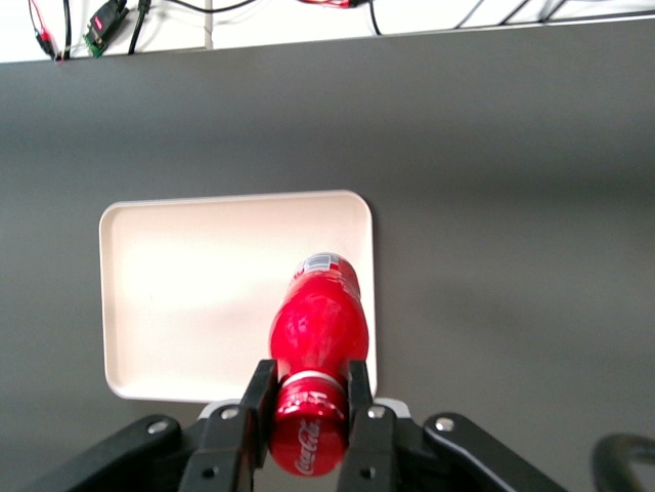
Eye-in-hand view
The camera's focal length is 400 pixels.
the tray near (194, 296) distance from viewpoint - 0.524 metres
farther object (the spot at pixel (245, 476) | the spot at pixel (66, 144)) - The spot at pixel (66, 144)
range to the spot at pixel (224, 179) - 0.516 metres
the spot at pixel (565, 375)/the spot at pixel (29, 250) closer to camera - The spot at pixel (565, 375)
